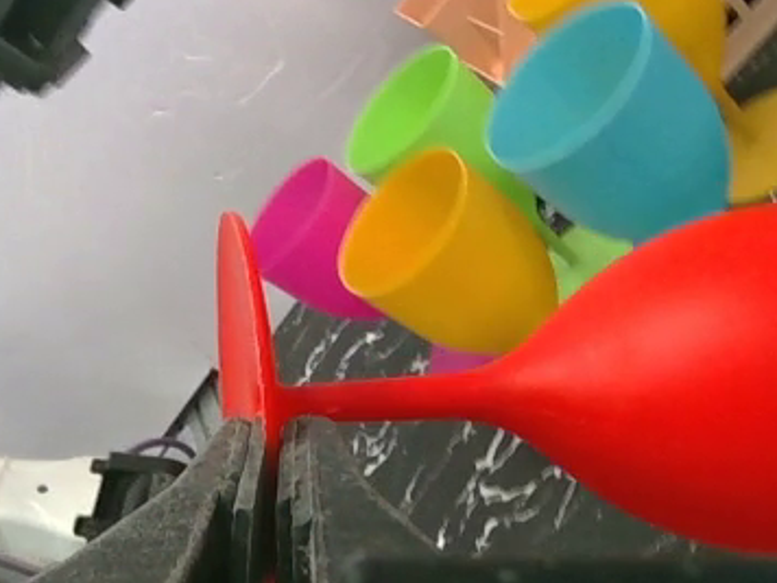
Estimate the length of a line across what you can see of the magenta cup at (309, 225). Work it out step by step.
Physical size ≈ 9.3 cm
Edges: (302, 163), (320, 308)
Size in pixels = √((320 − 302)² + (308 − 163)²) = 146 px
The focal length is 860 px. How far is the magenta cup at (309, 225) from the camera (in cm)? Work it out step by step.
Depth = focal length × physical size ÷ size in pixels = 860 × 9.3 ÷ 146 = 54.8 cm
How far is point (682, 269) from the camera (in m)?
0.170
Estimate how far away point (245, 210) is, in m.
0.848
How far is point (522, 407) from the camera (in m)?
0.174
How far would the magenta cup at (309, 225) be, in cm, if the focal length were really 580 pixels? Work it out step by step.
Depth = focal length × physical size ÷ size in pixels = 580 × 9.3 ÷ 146 = 36.9 cm
